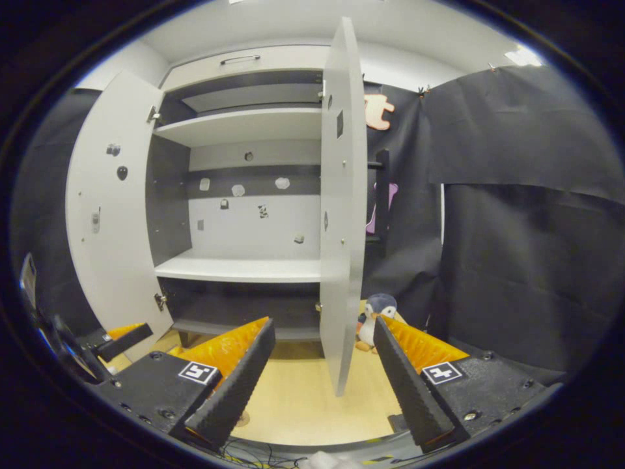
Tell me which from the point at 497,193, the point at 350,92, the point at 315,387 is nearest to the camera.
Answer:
the point at 350,92

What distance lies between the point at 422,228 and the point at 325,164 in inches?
33.49

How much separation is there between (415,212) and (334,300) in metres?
0.877

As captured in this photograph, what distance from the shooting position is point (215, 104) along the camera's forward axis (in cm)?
54.6

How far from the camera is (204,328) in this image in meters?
0.511

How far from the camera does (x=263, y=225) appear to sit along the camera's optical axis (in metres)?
0.675

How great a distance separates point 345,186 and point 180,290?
2.141 ft

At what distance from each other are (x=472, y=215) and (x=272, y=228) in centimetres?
80.4

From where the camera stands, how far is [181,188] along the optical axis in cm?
59.3

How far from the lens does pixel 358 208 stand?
0.658 feet

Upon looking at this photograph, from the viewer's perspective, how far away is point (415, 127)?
0.878 meters

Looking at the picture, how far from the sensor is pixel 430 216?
3.201ft

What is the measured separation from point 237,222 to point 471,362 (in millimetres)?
701

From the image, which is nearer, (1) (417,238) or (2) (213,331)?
(2) (213,331)

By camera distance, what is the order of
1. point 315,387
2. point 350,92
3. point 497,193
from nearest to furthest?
point 350,92, point 315,387, point 497,193

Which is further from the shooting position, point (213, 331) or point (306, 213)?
point (306, 213)

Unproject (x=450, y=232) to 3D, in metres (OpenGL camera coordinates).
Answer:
(0.655, 0.016, -0.834)

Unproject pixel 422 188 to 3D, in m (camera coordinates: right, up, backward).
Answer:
(0.565, 0.274, -0.951)

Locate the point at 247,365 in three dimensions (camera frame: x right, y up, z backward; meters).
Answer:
(-0.034, -0.075, -0.083)

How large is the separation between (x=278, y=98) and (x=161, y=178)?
49.1 cm

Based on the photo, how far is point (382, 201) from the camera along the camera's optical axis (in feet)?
0.769

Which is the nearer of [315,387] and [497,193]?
[315,387]

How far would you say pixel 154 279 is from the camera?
44.4 cm
